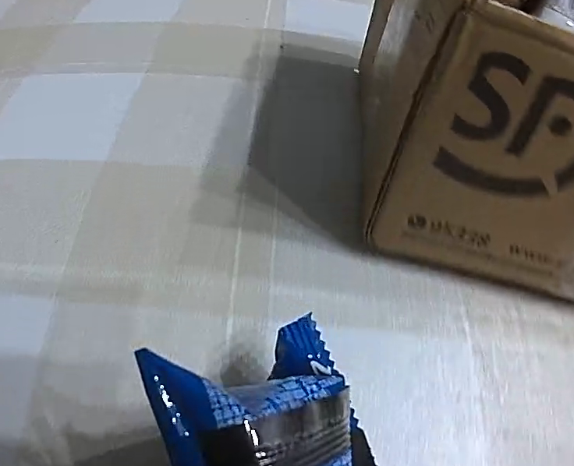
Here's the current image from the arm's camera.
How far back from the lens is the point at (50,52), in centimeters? 28 centimeters.
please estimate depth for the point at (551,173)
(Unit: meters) 0.14 meters.
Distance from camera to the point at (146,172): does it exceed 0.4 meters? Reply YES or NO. NO.
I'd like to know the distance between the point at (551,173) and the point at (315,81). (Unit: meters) 0.17 meters.
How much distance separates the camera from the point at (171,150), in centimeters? 22 centimeters.
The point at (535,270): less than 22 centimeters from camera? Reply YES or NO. YES.
